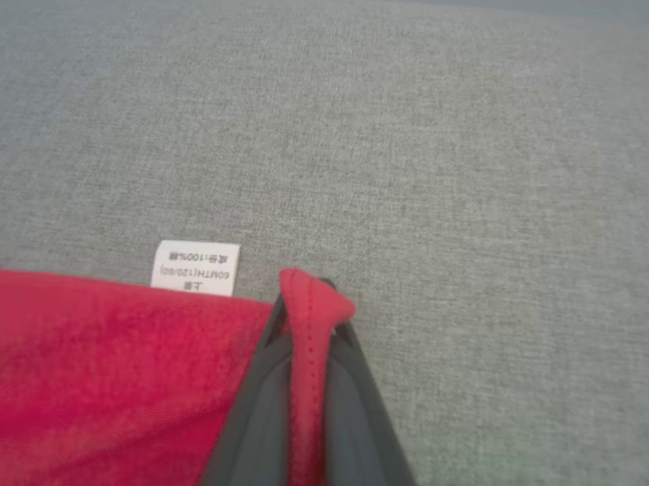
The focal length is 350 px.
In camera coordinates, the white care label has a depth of 11 centimeters.
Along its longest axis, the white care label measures 3 centimeters.
